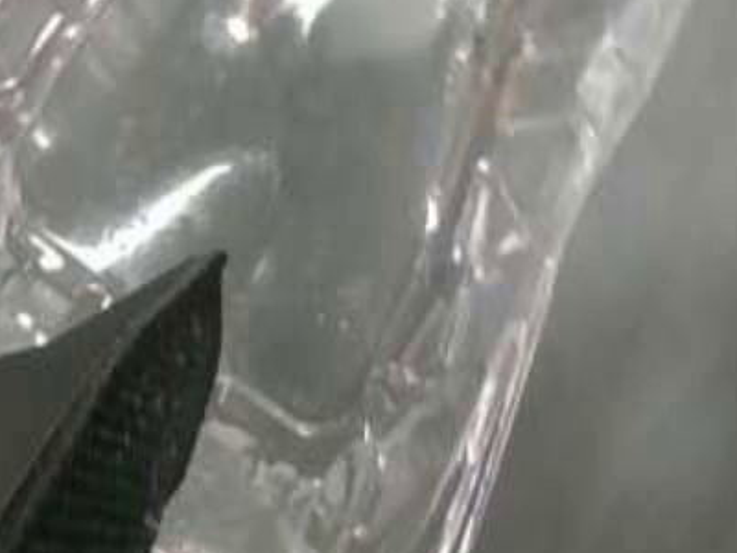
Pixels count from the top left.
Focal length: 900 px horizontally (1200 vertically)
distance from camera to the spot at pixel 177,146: 149mm
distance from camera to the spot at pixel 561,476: 141mm
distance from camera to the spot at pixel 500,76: 154mm
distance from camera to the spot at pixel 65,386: 94mm
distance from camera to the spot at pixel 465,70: 154mm
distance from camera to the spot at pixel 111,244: 146mm
